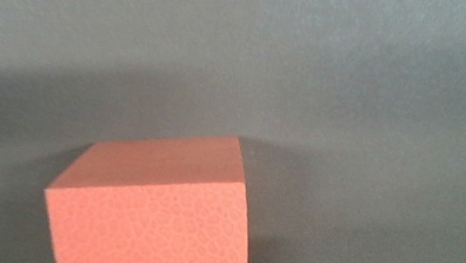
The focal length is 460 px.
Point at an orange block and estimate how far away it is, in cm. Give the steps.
Pixel: (148, 215)
Opposite edges: (55, 256), (246, 249)
Size in pixels = sqrt((246 - 55)^2 + (256 - 249)^2) = 191 px
Real size: about 5.6 cm
Distance = focal length * real size / size in pixels = 460 * 5.6 / 191 = 13.5 cm
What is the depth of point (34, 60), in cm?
19.0
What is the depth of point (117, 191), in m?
0.130
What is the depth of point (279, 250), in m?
0.197
